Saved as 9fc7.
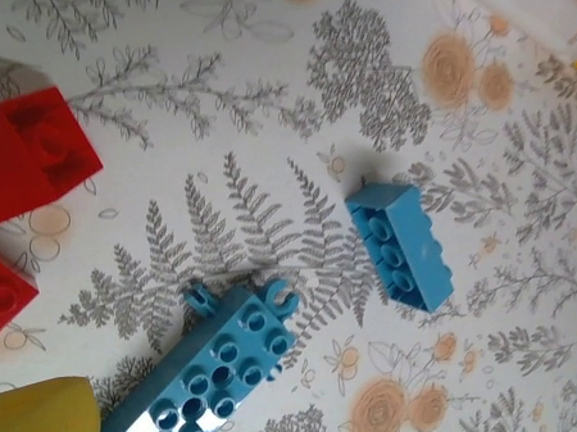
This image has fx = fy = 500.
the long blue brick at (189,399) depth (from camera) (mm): 197
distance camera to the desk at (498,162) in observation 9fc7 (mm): 301
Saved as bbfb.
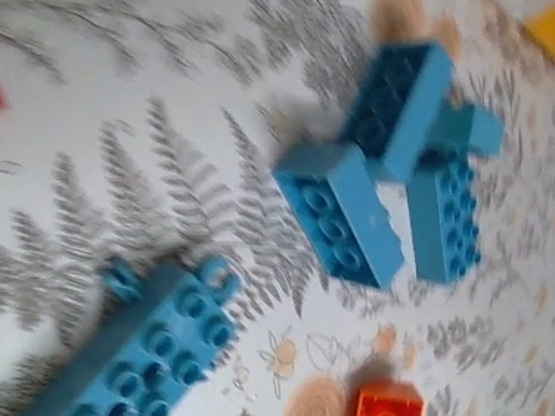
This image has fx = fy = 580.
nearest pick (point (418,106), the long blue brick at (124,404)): long blue brick at (124,404)
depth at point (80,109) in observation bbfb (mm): 179
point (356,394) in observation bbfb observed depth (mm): 289
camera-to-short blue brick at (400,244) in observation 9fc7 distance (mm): 227
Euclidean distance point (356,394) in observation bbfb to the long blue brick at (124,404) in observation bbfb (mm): 145
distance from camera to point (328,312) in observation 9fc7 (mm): 249
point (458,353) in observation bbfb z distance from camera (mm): 357
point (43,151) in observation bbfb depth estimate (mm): 173
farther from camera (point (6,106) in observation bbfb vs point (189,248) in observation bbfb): point (189,248) in observation bbfb
